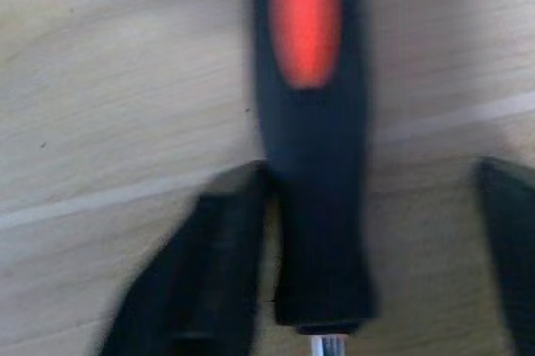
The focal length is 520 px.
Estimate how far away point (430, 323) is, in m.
0.096
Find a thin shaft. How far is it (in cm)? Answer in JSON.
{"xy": [327, 348], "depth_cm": 9.1}
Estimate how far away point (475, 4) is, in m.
0.112
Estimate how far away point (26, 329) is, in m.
0.104
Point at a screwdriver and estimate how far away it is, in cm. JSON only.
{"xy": [309, 49], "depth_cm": 9.5}
